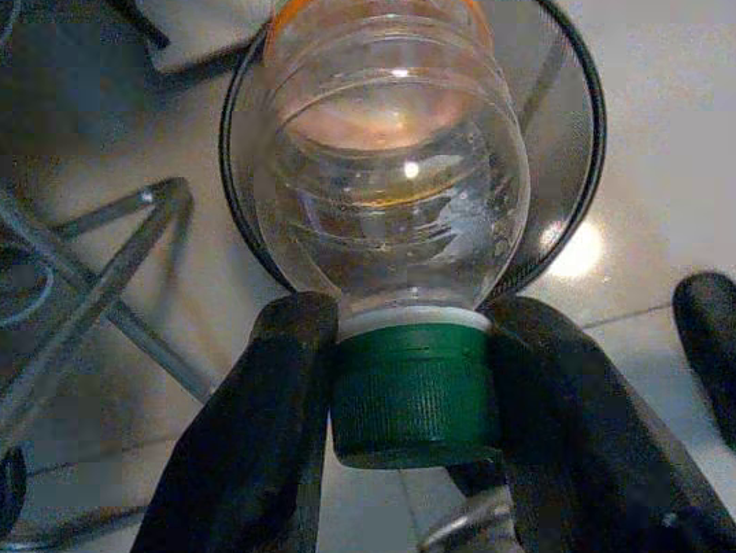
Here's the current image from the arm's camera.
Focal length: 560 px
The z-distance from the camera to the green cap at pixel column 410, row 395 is 0.08 m.
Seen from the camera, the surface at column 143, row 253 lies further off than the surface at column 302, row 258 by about 0.32 m.
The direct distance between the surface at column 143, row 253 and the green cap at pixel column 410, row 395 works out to 0.41 m.
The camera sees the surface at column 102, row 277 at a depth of 0.40 m.
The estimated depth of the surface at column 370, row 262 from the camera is 0.12 m.
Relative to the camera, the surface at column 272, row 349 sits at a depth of 0.08 m.
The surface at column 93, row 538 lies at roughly 0.67 m from the camera.
